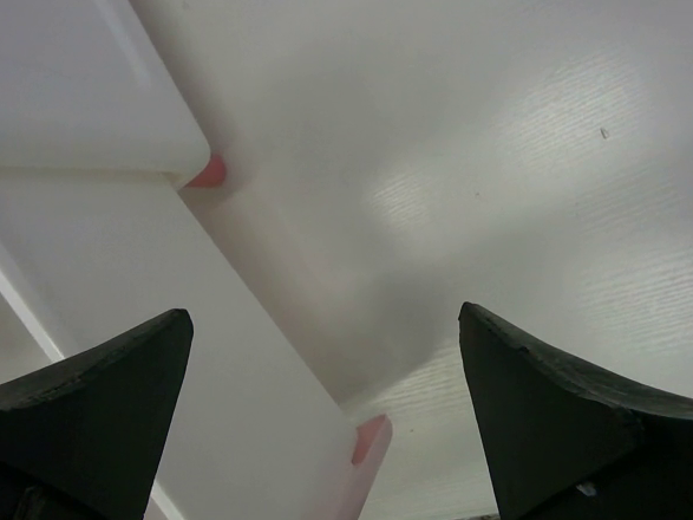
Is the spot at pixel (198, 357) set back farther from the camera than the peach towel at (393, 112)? No peach towel in view, so I can't say.
